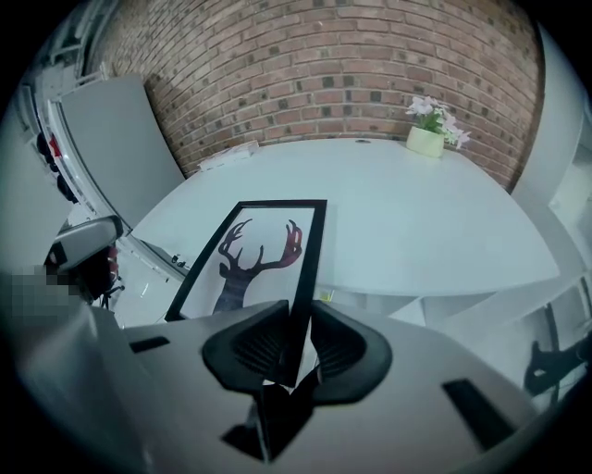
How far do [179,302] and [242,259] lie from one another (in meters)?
0.098

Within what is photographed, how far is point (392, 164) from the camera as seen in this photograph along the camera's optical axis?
0.298 metres

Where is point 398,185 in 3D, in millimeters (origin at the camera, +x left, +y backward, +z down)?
(-192, -232, -96)

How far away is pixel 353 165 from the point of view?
31.1cm

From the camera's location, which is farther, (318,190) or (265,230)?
(318,190)

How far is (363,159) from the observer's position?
0.330 meters

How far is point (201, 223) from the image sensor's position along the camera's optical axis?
243 millimetres

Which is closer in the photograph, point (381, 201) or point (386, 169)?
point (381, 201)

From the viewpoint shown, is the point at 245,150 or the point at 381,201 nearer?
the point at 381,201

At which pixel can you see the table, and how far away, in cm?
(416,214), 17.7 cm

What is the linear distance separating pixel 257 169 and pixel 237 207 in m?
0.216

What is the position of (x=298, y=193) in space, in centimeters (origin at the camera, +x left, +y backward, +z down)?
(0.4, -25.9, -7.9)

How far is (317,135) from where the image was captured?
537 millimetres

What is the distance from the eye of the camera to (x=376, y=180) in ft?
0.832

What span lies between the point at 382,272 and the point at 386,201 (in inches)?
5.24

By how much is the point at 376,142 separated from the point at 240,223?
0.568 meters

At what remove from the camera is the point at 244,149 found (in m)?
0.484

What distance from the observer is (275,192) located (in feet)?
0.903
